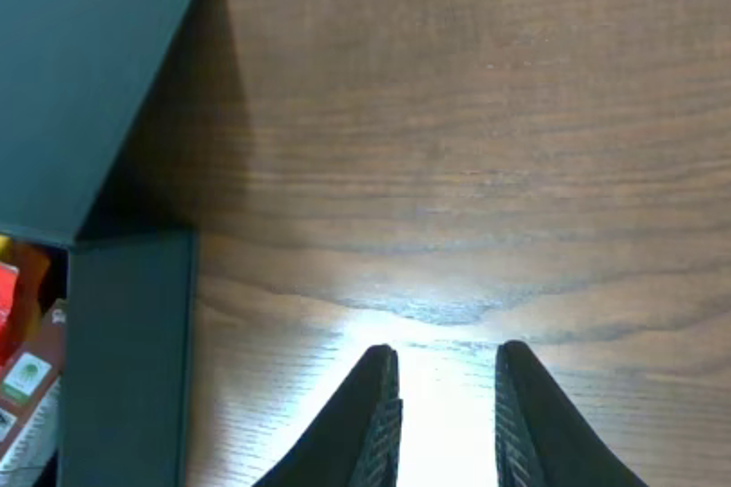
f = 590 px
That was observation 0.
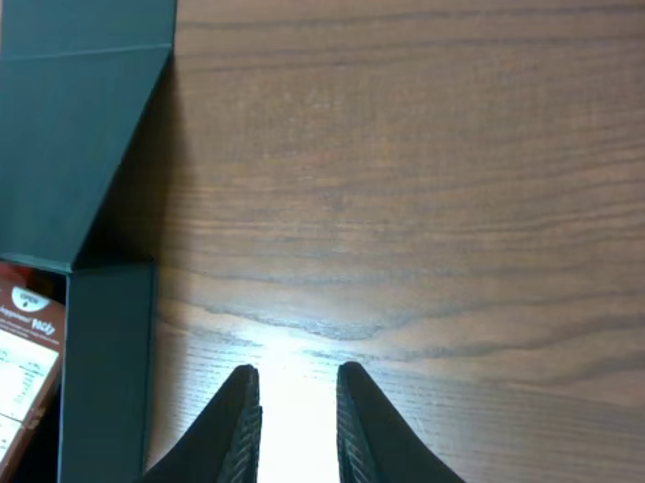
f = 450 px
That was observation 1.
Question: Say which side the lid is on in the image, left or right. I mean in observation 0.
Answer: left

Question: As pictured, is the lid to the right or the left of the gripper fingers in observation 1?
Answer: left

